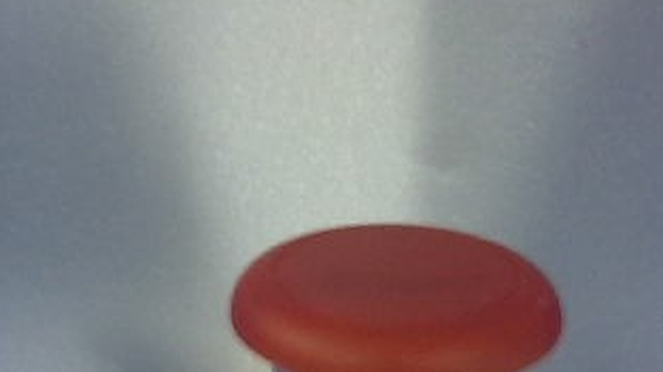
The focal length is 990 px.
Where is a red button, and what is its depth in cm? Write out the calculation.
Pixel: (392, 313)
Opposite edges: (232, 314), (559, 314)
Apparent span = 559 − 232 = 327 px
True span ≈ 4.5 cm
Distance from the camera = focal length × true span ÷ apparent span = 990 × 4.5 ÷ 327 = 13.6 cm
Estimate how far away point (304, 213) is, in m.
0.206
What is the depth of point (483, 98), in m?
0.198
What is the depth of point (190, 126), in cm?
20.0
